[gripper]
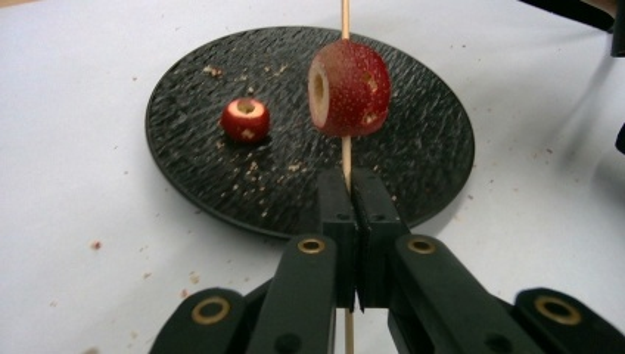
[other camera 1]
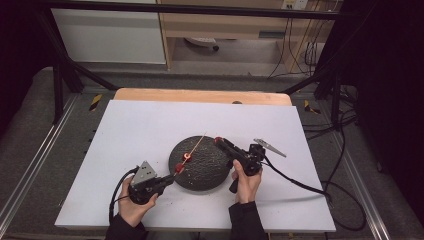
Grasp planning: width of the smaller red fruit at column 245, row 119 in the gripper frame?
2.8 centimeters

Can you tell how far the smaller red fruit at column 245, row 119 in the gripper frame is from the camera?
18.7 centimeters

